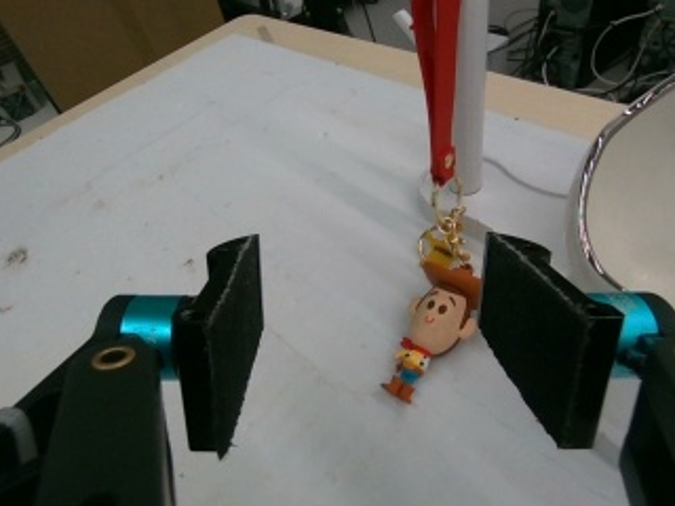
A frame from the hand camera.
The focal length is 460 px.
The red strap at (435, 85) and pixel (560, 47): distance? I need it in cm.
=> 145.3 cm.
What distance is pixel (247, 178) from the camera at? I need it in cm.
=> 36.0 cm.
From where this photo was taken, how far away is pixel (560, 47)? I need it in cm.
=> 140.4 cm.
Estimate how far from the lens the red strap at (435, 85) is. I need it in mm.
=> 215 mm.
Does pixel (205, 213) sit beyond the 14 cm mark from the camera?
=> Yes.
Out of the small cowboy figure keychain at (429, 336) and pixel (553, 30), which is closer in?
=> The small cowboy figure keychain at (429, 336).
